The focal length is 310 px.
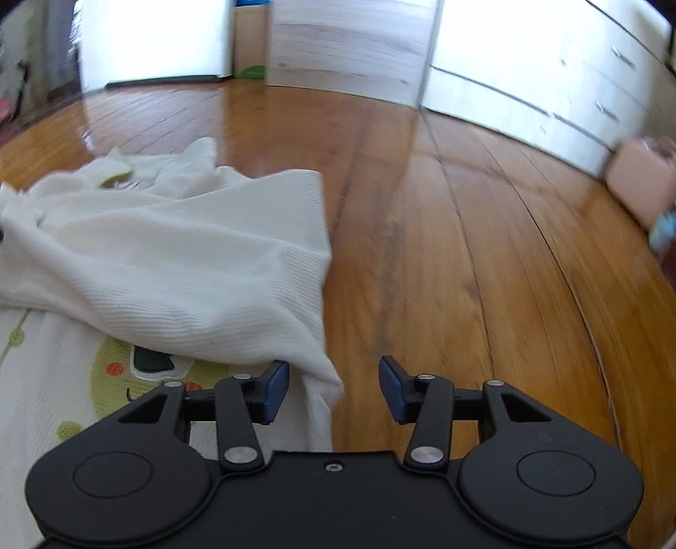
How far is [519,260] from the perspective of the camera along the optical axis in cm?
28.6

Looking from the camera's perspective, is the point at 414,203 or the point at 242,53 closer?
the point at 414,203

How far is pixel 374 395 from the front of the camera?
0.566 feet

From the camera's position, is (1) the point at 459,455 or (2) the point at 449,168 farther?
(2) the point at 449,168

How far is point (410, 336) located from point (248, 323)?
11.9 centimetres

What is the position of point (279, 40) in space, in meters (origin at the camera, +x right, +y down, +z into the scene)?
(-0.135, -0.675, 0.632)

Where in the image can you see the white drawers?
[570, 75]

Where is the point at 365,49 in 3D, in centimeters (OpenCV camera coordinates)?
(9.0, -62.0, 61.9)

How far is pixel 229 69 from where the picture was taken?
0.765 meters

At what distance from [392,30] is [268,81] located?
0.368 metres

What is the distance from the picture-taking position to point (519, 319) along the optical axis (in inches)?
8.94

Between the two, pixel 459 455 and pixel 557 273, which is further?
pixel 557 273

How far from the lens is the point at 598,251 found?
0.345 m

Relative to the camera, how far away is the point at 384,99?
0.710m

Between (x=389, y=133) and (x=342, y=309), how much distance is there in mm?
426

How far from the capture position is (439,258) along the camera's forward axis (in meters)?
0.267

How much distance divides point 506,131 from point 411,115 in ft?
0.999

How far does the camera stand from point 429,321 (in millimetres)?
215

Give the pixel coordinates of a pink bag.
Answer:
(642, 181)
